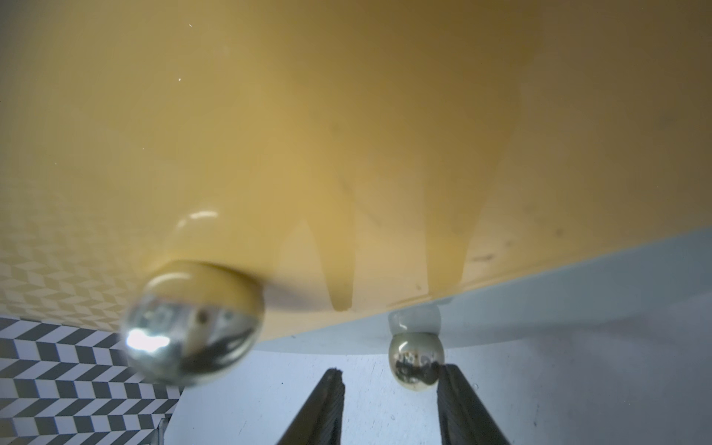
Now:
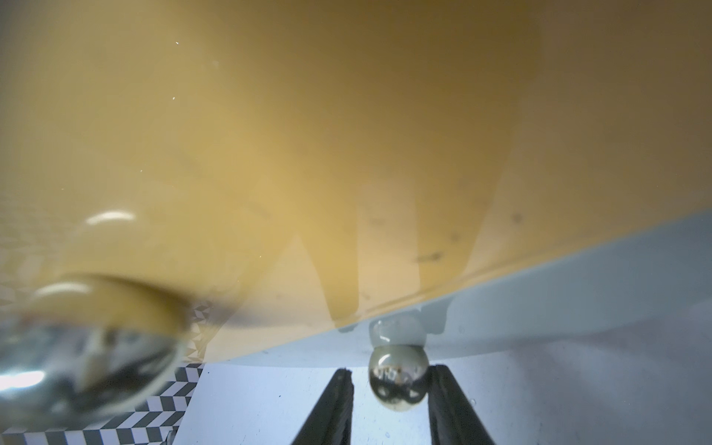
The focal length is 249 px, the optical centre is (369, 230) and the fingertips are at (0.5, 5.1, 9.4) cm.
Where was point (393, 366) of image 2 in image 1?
[411, 351]
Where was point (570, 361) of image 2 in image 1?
[574, 347]
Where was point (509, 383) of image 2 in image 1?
[511, 369]
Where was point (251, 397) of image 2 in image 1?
[254, 383]
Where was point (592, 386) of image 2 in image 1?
[590, 372]
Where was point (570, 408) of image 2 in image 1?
[568, 391]
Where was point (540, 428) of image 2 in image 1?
[537, 409]
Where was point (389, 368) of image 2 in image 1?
[408, 353]
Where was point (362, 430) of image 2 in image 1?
[368, 413]
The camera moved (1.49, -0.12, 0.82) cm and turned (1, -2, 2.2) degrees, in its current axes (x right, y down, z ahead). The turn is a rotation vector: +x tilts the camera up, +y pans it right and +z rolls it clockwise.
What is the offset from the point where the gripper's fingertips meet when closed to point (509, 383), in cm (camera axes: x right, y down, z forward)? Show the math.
Same point in image 1: (511, 369)
Lens distortion: small
Corrected for the turn = (511, 369) rotated by (-1, 2, -2.2) degrees = (530, 372)
Disparity in x = 530 - 509 = 21 px
Pixels from centre = 530 - 369 = 161 px
Depth = (focal length * move right - pixels from centre * move ahead) / disparity = (249 * 1.49 - 161 * 0.82) / 21 = (371.01 - 132.02) / 21 = 238.99 / 21 = 11.4 cm
Right of the camera ~ 6.4 cm
Down from the camera ~ 6.5 cm
Offset = (right, down, depth) - fingertips = (6.4, 6.5, 11.4) - (0.5, 5.1, 9.4) = (5.9, 1.4, 2.0) cm
Is that point where the fingertips would close? no
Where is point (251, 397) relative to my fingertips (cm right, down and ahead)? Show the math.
Same point in image 1: (254, 383)
Lens distortion: small
Corrected for the turn = (254, 383) rotated by (-1, 2, -2.2) degrees = (269, 391)
Disparity in x = 269 - 251 = 18 px
Pixels from centre = 269 - 369 = -100 px
Depth = (focal length * move right - pixels from centre * move ahead) / disparity = (249 * 1.49 - (-100) * 0.82) / 18 = (371.01 - (-82)) / 18 = 453.01 / 18 = 25.2 cm
Right of the camera ~ -12.0 cm
Down from the camera ~ 15.8 cm
Offset = (right, down, depth) - fingertips = (-12.0, 15.8, 25.2) - (0.5, 5.1, 9.4) = (-12.5, 10.7, 15.8) cm
Is that point where the fingertips would close? no
